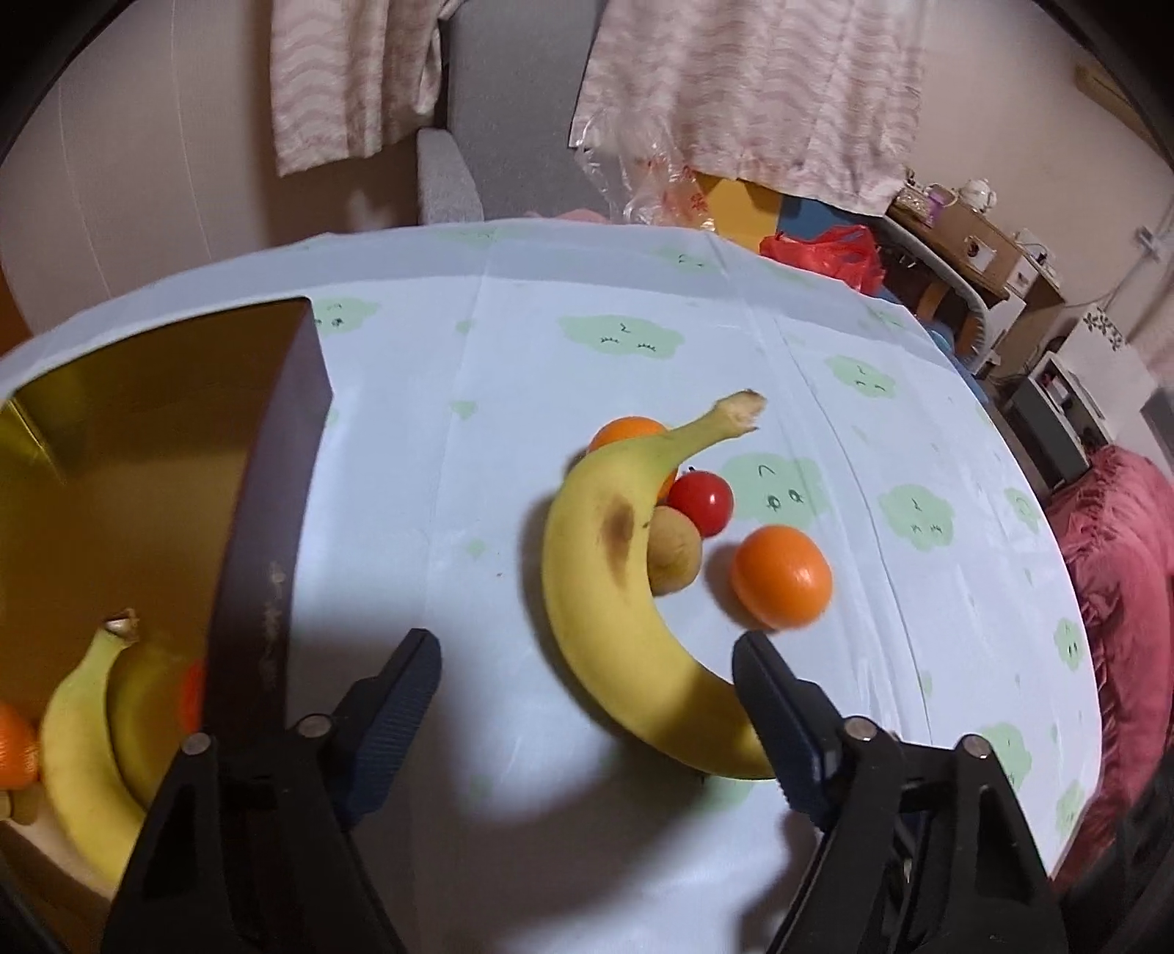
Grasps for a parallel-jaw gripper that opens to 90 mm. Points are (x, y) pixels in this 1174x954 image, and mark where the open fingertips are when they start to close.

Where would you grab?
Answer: [[712, 655], [793, 522]]

